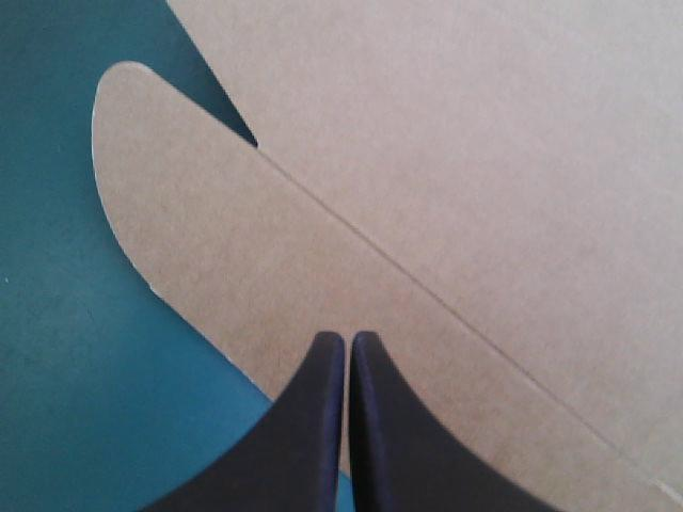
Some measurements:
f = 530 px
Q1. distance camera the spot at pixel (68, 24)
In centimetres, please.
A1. Approximately 33.1 centimetres.

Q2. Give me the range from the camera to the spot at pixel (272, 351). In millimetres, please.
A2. Approximately 268 millimetres.

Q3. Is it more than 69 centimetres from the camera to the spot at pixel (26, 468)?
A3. No.

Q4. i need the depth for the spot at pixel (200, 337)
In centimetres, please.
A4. Approximately 28.1 centimetres.

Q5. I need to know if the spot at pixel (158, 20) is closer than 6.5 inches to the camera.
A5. No.

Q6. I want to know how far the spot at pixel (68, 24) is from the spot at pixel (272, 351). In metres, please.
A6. Approximately 0.242 metres.

